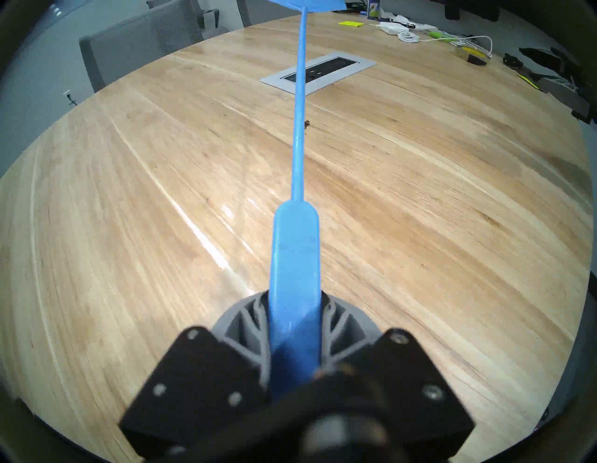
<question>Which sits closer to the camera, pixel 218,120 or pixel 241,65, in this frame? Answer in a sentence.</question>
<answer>Comparing pixel 218,120 and pixel 241,65, the smaller distance from the camera belongs to pixel 218,120.</answer>
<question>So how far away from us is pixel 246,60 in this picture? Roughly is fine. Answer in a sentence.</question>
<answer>The distance from the camera to pixel 246,60 comes out to 50 cm.</answer>
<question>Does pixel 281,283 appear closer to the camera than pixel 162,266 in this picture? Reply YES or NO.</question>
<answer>YES.</answer>
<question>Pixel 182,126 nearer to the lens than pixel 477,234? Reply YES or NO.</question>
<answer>NO.</answer>
